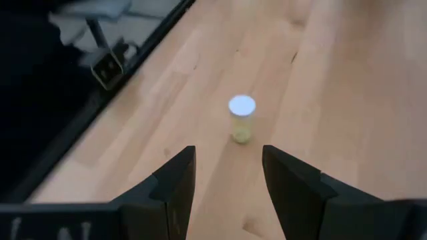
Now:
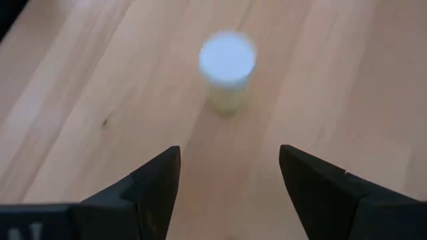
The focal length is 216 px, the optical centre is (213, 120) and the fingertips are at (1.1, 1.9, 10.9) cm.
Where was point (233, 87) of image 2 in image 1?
[245, 117]
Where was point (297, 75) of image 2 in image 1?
[283, 122]
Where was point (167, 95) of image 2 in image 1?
[205, 135]
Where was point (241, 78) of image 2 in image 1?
[250, 113]
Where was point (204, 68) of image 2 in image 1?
[229, 108]
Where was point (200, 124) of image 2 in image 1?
[225, 150]
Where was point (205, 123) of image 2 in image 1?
[229, 150]
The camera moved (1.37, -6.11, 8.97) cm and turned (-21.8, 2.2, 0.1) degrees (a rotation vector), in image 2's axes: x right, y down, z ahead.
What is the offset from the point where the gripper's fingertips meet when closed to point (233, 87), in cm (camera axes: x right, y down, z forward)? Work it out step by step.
Match in image 1: (245, 117)
Lens distortion: small
Without the rotation = (245, 117) rotated by (21.8, -2.2, -0.1) degrees = (239, 30)
Parallax in y = 30 - 87 = -57 px
Pixels from centre = 30 - 120 = -90 px
Depth = (focal length * move down - pixels from centre * move ahead) / parallax = (216 * (-6.11) - (-90) * 8.97) / (-57) = (-1319.76 - (-807.3)) / (-57) = -512.46 / (-57) = 9.0 cm
Right of the camera = (x - centre x) * depth / focal length = (233 - 213) * 9.0 / 216 = 0.8 cm
Down from the camera = (y - centre y) * depth / focal length = (87 - 120) * 9.0 / 216 = -1.4 cm
From the fingertips = (right, down, depth) - fingertips = (0.8, -1.4, 9.0) - (1.1, 1.9, 10.9) = (-0.3, -3.3, -1.9) cm
Between the fingers? no
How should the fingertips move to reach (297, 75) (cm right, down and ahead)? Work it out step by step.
Match in image 1: (283, 122)
Lens distortion: small
Without the rotation = (283, 122) rotated by (21.8, -2.2, -0.1) degrees = (278, 36)
Parallax in y = 36 - 75 = -39 px
Pixels from centre = 36 - 120 = -84 px
Depth = (focal length * move down - pixels from centre * move ahead) / parallax = (216 * (-6.11) - (-84) * 8.97) / (-39) = (-1319.76 - (-753.48)) / (-39) = -566.28 / (-39) = 14.5 cm
Right of the camera = (x - centre x) * depth / focal length = (297 - 213) * 14.5 / 216 = 5.6 cm
Down from the camera = (y - centre y) * depth / focal length = (75 - 120) * 14.5 / 216 = -3.0 cm
From the fingertips = (right, down, depth) - fingertips = (5.6, -3.0, 14.5) - (1.1, 1.9, 10.9) = (4.5, -4.9, 3.6) cm
Between the fingers? no
